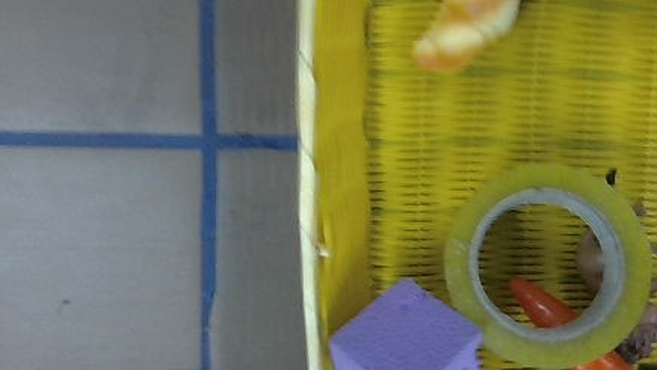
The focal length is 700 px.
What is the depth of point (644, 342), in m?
0.431
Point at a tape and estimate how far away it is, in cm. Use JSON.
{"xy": [565, 346], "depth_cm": 37.6}
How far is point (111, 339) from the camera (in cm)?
46.2
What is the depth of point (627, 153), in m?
0.444
